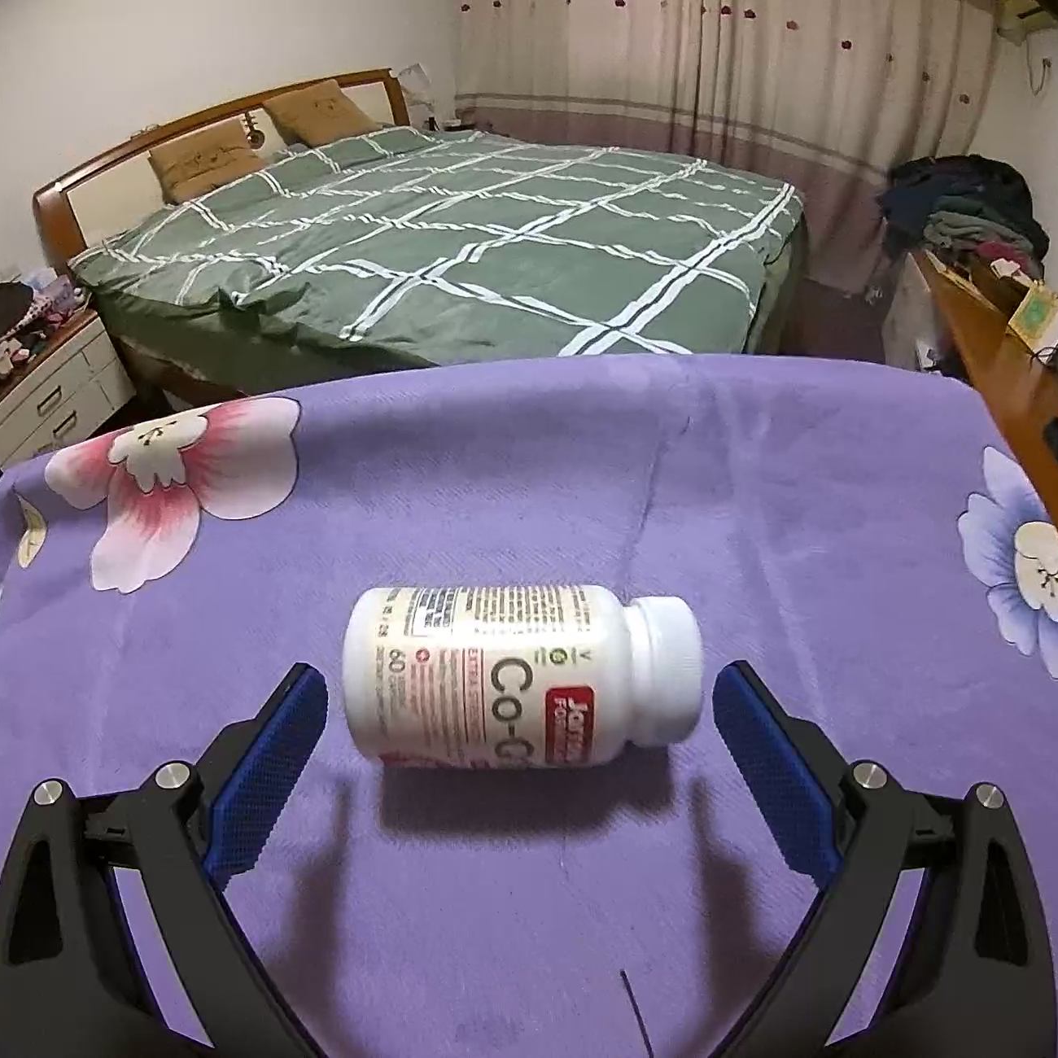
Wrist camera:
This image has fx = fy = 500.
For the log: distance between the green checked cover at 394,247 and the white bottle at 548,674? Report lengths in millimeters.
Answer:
943 mm
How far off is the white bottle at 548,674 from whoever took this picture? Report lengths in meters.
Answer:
0.104 m
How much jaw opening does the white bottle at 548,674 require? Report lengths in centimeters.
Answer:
4.3 cm
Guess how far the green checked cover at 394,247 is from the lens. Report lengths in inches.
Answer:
32.1 in
